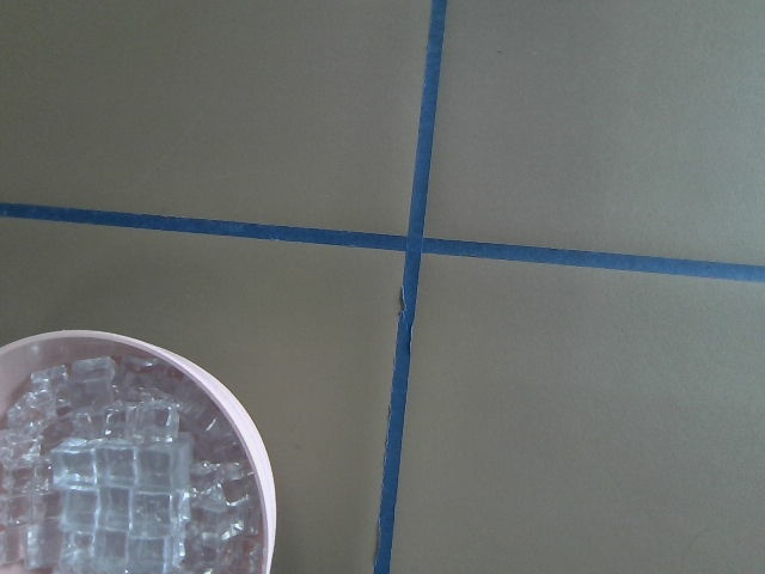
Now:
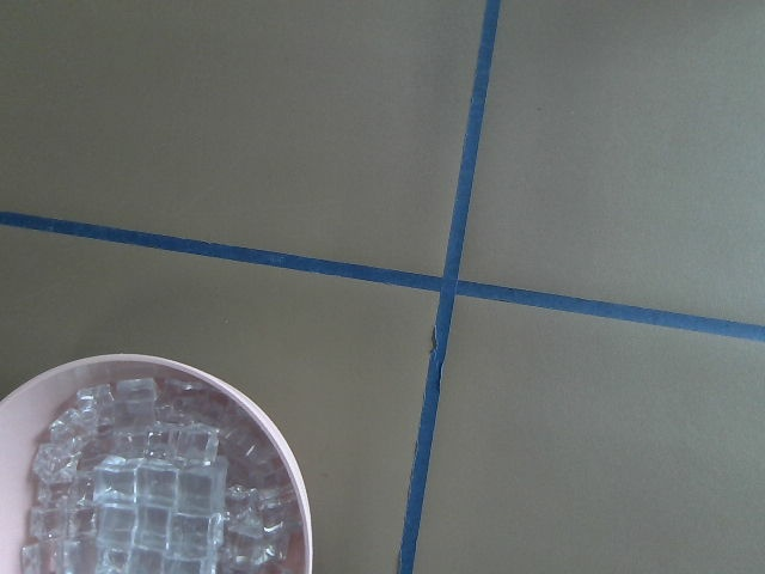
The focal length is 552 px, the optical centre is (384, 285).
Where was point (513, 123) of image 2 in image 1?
[472, 69]
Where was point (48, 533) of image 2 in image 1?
[15, 520]
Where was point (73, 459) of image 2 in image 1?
[35, 444]
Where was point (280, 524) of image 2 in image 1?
[245, 497]
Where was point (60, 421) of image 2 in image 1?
[18, 406]
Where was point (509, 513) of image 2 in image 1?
[489, 475]
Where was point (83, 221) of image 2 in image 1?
[36, 203]
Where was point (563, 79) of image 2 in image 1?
[522, 18]
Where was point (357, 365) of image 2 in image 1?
[324, 332]
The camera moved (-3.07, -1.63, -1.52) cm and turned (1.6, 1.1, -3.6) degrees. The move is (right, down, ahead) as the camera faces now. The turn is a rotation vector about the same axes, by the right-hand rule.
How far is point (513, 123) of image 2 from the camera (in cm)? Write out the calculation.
In image 1: (472, 69)
Lens distortion: small
With the camera's turn undone = (472, 69) rotated by (-1.6, -1.1, 3.6) degrees = (473, 93)
Parallax in x = 473 - 513 = -40 px
Pixels from centre = 473 - 384 = 89 px
Depth = (focal length * move right - pixels from centre * move ahead) / parallax = (552 * (-3.07) - 89 * (-1.52)) / (-40) = (-1694.64 - (-135.28)) / (-40) = -1559.36 / (-40) = 39.0 cm
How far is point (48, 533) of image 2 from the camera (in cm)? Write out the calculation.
In image 1: (15, 520)
Lens distortion: small
With the camera's turn undone = (15, 520) rotated by (-1.6, -1.1, 3.6) degrees = (-20, 517)
Parallax in x = -20 - 48 = -68 px
Pixels from centre = -20 - 384 = -404 px
Depth = (focal length * move right - pixels from centre * move ahead) / parallax = (552 * (-3.07) - (-404) * (-1.52)) / (-68) = (-1694.64 - 614.08) / (-68) = -2308.72 / (-68) = 34.0 cm
